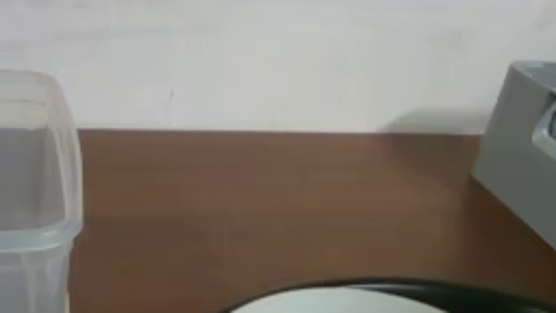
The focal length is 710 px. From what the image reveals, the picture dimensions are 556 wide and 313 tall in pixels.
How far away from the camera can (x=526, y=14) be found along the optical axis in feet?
2.337

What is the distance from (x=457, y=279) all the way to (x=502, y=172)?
16.3 centimetres

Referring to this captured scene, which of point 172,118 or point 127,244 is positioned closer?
point 127,244

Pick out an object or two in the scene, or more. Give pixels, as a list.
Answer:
- clear box [27,255]

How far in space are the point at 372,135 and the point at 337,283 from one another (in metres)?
0.316

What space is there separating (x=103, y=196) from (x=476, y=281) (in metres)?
0.276

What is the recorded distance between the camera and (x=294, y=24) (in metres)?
0.648

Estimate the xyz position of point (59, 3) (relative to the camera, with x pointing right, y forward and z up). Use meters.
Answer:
(-0.178, 0.584, 0.123)

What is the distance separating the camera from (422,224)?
0.551 metres

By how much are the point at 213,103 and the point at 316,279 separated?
250 mm

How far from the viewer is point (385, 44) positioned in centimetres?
68.2

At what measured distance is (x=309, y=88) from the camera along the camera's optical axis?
2.228ft

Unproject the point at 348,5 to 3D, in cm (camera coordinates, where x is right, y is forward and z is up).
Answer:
(6.3, 65.6, 13.4)

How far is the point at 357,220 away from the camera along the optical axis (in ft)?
1.784

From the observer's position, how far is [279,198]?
55.6cm

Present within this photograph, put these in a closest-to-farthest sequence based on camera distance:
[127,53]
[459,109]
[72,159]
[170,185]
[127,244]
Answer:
[72,159] → [127,244] → [170,185] → [127,53] → [459,109]

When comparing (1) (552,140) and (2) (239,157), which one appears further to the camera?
(2) (239,157)

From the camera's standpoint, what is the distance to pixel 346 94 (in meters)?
0.692
